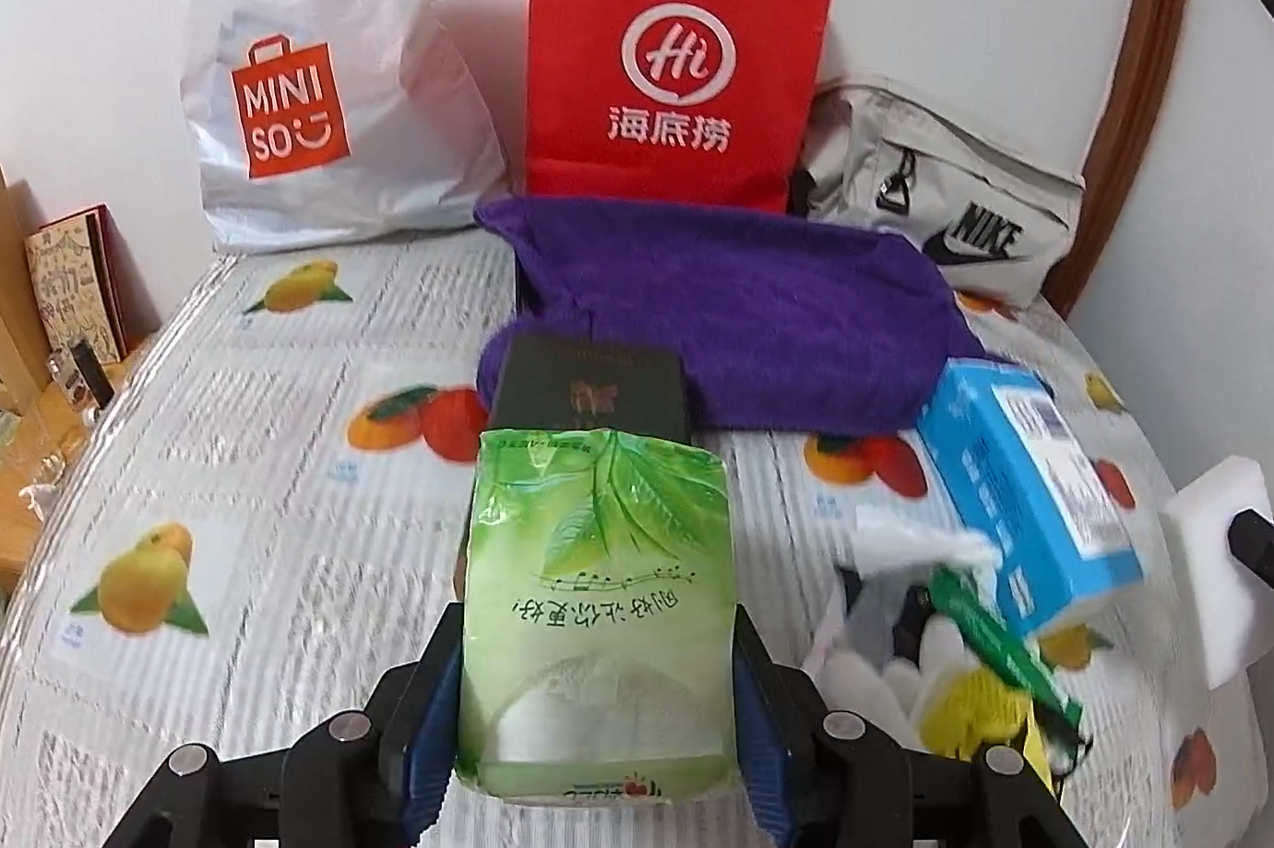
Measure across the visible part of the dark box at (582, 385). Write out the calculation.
Real size ≈ 7.5 cm
Endpoints: (500, 379), (685, 393)
Size in the image = √((685 - 500)² + (393 - 379)²) = 186 px
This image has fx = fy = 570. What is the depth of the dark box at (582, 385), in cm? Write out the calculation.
Depth = focal length × real size / size in the image = 570 × 7.5 / 186 = 23.0 cm
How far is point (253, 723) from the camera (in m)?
0.178
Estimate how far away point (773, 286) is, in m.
0.400
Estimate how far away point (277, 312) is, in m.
0.338
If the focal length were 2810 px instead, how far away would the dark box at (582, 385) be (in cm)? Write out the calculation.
Depth = focal length × real size / size in the image = 2810 × 7.5 / 186 = 113.3 cm
